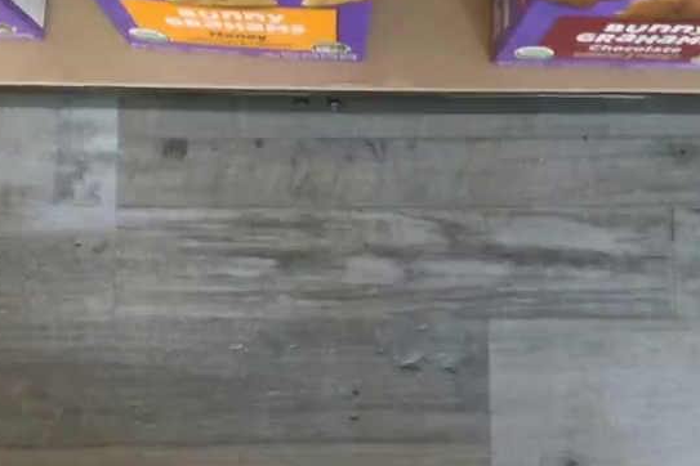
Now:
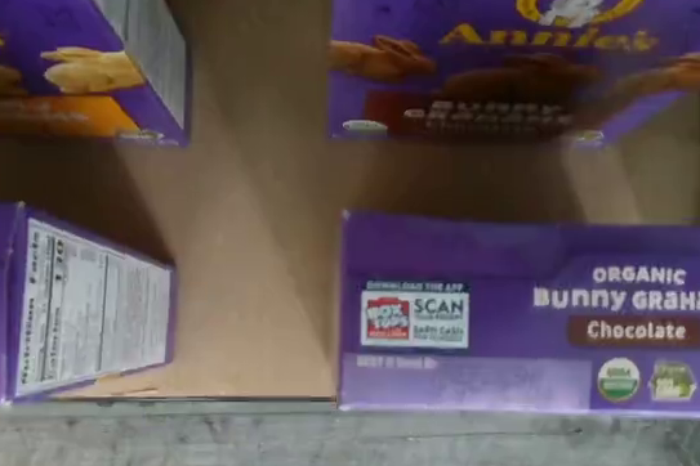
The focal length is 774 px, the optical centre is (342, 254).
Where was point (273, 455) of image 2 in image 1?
[425, 171]
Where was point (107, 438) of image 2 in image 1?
[288, 156]
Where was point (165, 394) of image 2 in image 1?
[357, 86]
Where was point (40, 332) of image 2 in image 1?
out of view
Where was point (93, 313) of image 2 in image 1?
out of view
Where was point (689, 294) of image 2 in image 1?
out of view
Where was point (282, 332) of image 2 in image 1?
[452, 36]
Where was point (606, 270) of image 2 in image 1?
out of view
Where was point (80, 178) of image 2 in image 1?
out of view
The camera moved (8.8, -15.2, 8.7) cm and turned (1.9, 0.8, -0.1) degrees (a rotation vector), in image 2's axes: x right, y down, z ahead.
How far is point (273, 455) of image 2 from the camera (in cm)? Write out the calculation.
In image 1: (425, 171)
Lens distortion: small
With the camera's turn undone = (425, 171) rotated by (-1.9, -0.8, 0.1) degrees = (414, 197)
Disparity in y = 197 - 455 = -258 px
Pixels from centre = 197 - 254 = -57 px
Depth = (focal length × move down - pixels from centre × move ahead) / disparity = (774 × (-15.2) - (-57) × 8.7) / (-258) = (-11764.8 - (-495.9)) / (-258) = -11268.9 / (-258) = 43.7 cm
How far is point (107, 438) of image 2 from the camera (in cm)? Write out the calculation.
In image 1: (288, 156)
Lens distortion: small
With the camera's turn undone = (288, 156) rotated by (-1.9, -0.8, 0.1) degrees = (277, 182)
Disparity in y = 182 - 438 = -256 px
Pixels from centre = 182 - 254 = -72 px
Depth = (focal length × move down - pixels from centre × move ahead) / disparity = (774 × (-15.2) - (-72) × 8.7) / (-256) = (-11764.8 - (-626.4)) / (-256) = -11138.4 / (-256) = 43.5 cm
